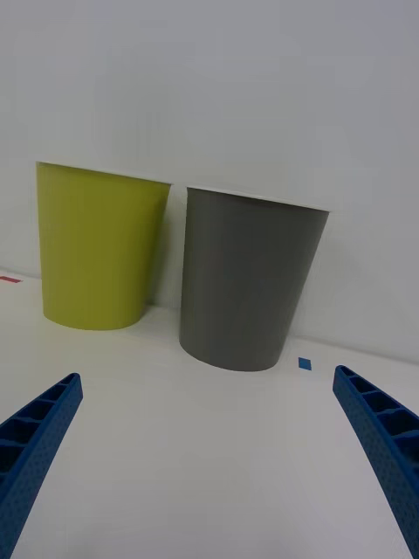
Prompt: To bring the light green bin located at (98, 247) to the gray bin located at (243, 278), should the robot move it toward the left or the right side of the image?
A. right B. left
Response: A.

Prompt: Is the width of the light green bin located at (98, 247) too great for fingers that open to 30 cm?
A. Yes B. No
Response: B.

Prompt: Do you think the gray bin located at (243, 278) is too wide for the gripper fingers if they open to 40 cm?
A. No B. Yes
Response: A.

